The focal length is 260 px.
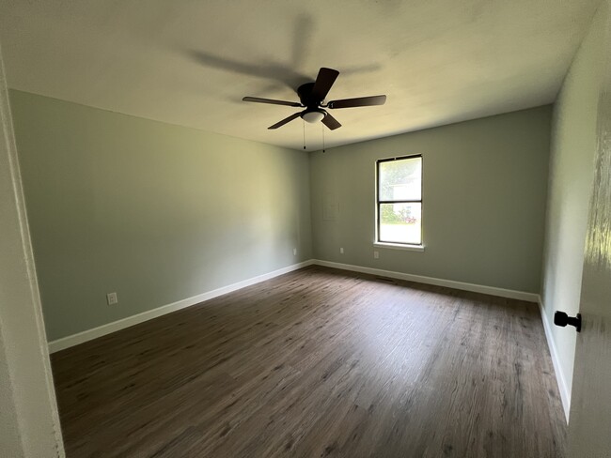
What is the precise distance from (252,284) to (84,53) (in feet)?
11.2

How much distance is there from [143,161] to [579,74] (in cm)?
410

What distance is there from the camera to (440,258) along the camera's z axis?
3990mm

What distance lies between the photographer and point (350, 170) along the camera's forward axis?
191 inches

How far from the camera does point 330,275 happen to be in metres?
4.79

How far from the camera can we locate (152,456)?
58.2 inches

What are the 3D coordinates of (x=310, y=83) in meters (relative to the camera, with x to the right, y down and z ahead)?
(0.04, -1.27, 2.25)

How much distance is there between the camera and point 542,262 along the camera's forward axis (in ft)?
10.3

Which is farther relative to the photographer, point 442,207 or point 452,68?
point 442,207

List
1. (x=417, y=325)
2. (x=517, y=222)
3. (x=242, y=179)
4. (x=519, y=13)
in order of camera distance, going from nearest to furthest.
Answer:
(x=519, y=13), (x=417, y=325), (x=517, y=222), (x=242, y=179)

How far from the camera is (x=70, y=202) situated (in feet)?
8.51

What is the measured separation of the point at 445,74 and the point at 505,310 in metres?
2.73

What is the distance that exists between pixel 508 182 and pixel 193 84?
150 inches

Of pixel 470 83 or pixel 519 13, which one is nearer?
pixel 519 13

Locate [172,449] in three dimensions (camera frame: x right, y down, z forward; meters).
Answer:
(-0.78, 1.29, 1.52)

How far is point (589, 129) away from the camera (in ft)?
5.00

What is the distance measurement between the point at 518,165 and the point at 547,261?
1231 millimetres

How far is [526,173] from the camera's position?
3.21 metres

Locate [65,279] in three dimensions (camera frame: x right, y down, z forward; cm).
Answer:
(-239, 50, 258)

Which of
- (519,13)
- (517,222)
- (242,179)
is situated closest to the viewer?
(519,13)

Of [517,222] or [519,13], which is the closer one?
[519,13]

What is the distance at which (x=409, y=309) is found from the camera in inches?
127

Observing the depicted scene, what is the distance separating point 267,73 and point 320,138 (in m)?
2.21
